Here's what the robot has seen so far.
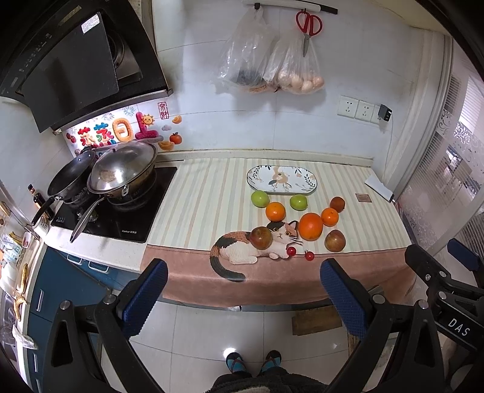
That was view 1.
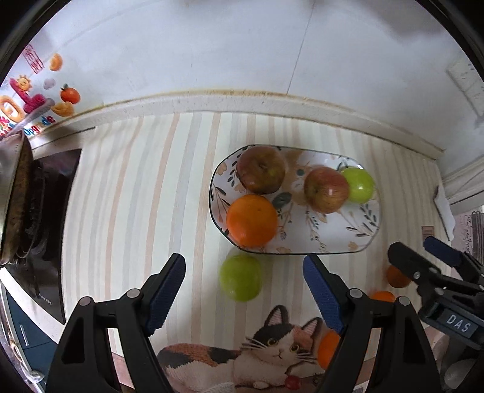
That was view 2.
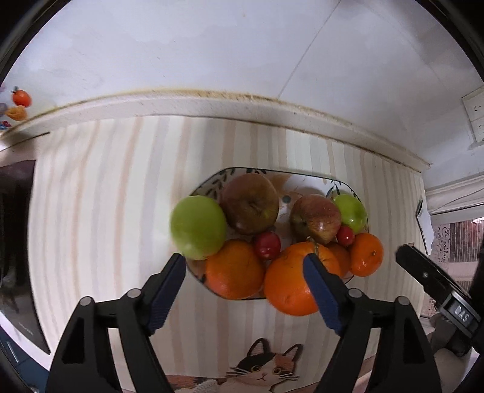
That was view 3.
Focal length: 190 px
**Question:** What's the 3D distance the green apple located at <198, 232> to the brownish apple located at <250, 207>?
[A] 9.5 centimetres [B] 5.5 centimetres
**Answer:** B

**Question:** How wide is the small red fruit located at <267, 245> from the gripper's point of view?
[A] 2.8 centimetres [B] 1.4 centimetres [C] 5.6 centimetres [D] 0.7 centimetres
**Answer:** A

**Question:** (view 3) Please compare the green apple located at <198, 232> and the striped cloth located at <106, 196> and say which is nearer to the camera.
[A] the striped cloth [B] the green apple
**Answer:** B

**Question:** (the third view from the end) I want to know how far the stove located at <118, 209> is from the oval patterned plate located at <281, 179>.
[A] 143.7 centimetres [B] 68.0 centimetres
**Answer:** B

